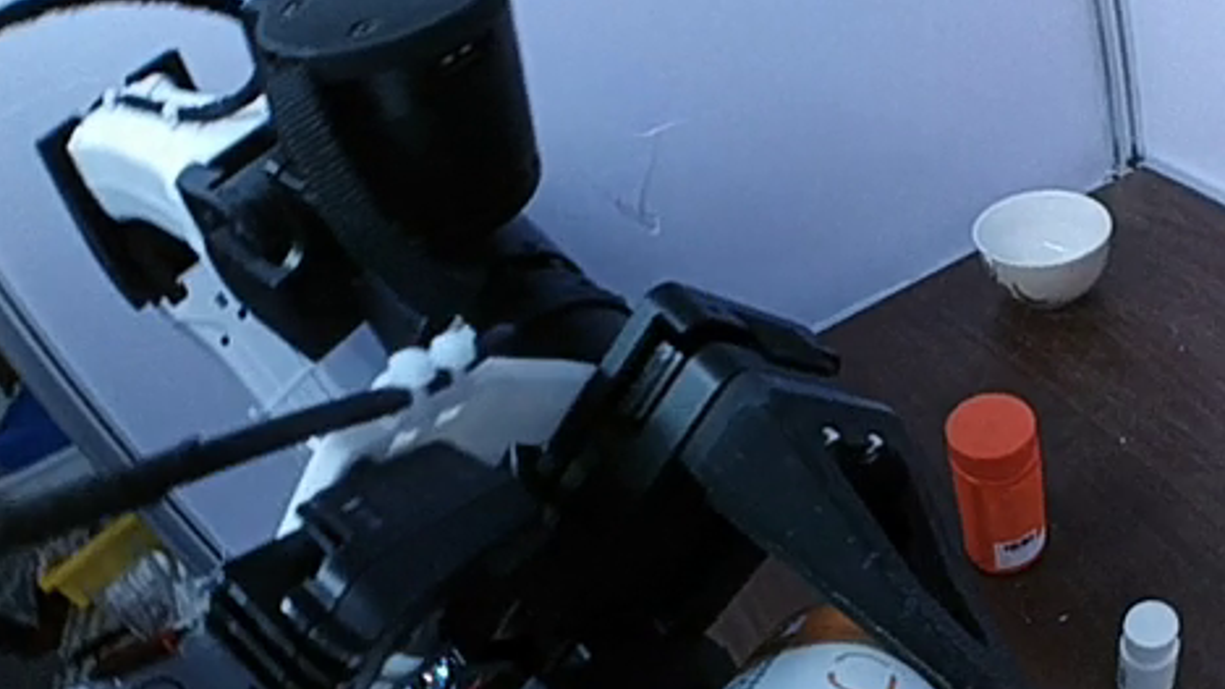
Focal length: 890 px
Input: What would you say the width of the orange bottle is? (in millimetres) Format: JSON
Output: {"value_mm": 52}
